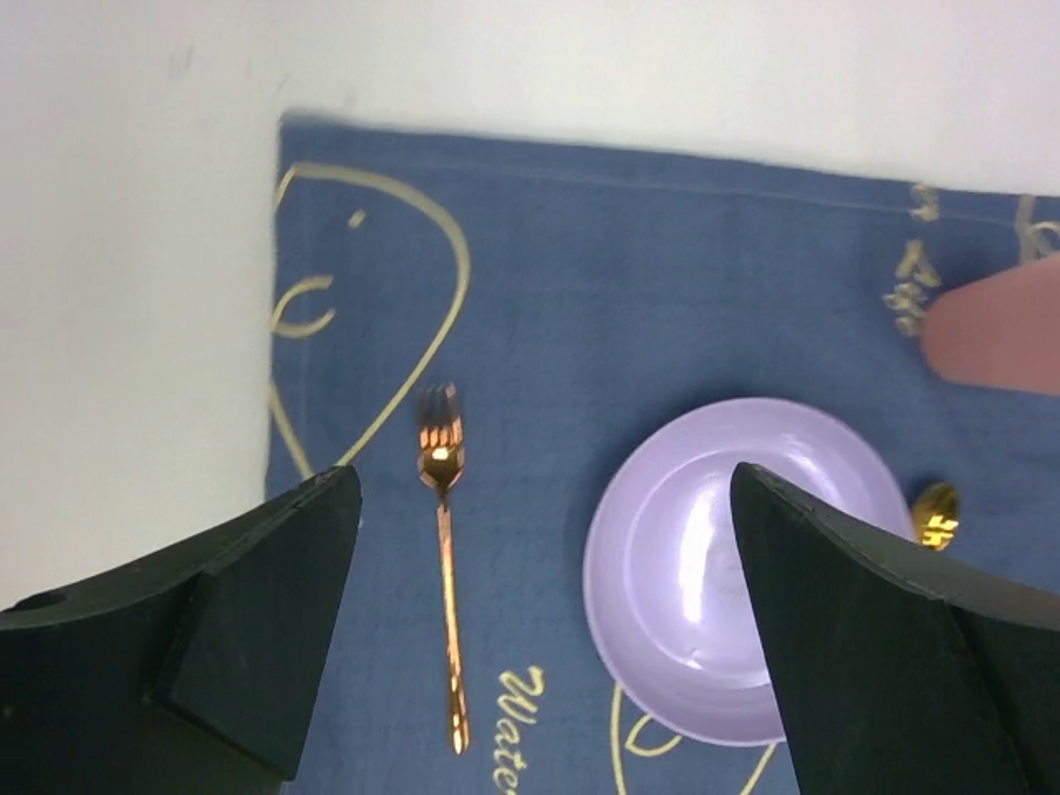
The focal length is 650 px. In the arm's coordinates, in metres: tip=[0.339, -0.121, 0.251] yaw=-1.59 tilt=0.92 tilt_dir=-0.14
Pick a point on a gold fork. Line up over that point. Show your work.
Gold fork: at (439, 413)
Spot straight below the gripper: (488, 449)
Gap right in the image ≈ -0.027 m
Gap up in the image ≈ 0.021 m
Image right, in the arm's axes = (cos(yaw), sin(yaw)) = (cos(-1.59), sin(-1.59)) = (-0.019, -1.000)
Image up, in the arm's axes = (-sin(yaw), cos(yaw)) = (1.000, -0.019)
Move = gap right × image right + gap up × image up = -0.027 × (-0.019, -1.000) + 0.021 × (1.000, -0.019) = (0.022, 0.027) m
New position = tip + move = (0.339, -0.121) + (0.022, 0.027) = (0.361, -0.094) m
Length of the move = √(0.022² + 0.027²) = 0.035 m
Already lined up (within 0.02 m)? 0.035 ≥ 0.02, so no
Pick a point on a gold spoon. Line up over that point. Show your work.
Gold spoon: at (936, 509)
Spot straight below the gripper: (488, 449)
Gap right in the image ≈ 0.273 m
Gap up in the image ≈ -0.040 m
Image right, in the arm's axes = (cos(yaw), sin(yaw)) = (cos(-1.59), sin(-1.59)) = (-0.019, -1.000)
Image up, in the arm's axes = (-sin(yaw), cos(yaw)) = (1.000, -0.019)
Move = gap right × image right + gap up × image up = 0.273 × (-0.019, -1.000) + (-0.040) × (1.000, -0.019) = (-0.045, -0.272) m
New position = tip + move = (0.339, -0.121) + (-0.045, -0.272) = (0.294, -0.393) m
Length of the move = √((-0.045)² + (-0.272)²) = 0.276 m
Already lined up (within 0.02 m)? 0.276 ≥ 0.02, so no
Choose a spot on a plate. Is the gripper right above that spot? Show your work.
Plate: at (668, 605)
Spot straight below the gripper: (488, 449)
Gap right in the image ≈ 0.107 m
Gap up in the image ≈ -0.094 m
Image right, in the arm's axes = (cos(yaw), sin(yaw)) = (cos(-1.59), sin(-1.59)) = (-0.019, -1.000)
Image up, in the arm's axes = (-sin(yaw), cos(yaw)) = (1.000, -0.019)
Move = gap right × image right + gap up × image up = 0.107 × (-0.019, -1.000) + (-0.094) × (1.000, -0.019) = (-0.096, -0.105) m
New position = tip + move = (0.339, -0.121) + (-0.096, -0.105) = (0.243, -0.226) m
Length of the move = √((-0.096)² + (-0.105)²) = 0.142 m
Lined up (within 0.02 m)? 0.142 ≥ 0.02, so no
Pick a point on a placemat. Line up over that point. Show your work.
Placemat: at (598, 293)
Spot straight below the gripper: (488, 449)
Gap right in the image ≈ 0.065 m
Gap up in the image ≈ 0.090 m
Image right, in the arm's axes = (cos(yaw), sin(yaw)) = (cos(-1.59), sin(-1.59)) = (-0.019, -1.000)
Image up, in the arm's axes = (-sin(yaw), cos(yaw)) = (1.000, -0.019)
Move = gap right × image right + gap up × image up = 0.065 × (-0.019, -1.000) + 0.090 × (1.000, -0.019) = (0.089, -0.067) m
New position = tip + move = (0.339, -0.121) + (0.089, -0.067) = (0.428, -0.188) m
Length of the move = √(0.089² + (-0.067)²) = 0.111 m
Already lined up (within 0.02 m)? 0.111 ≥ 0.02, so no
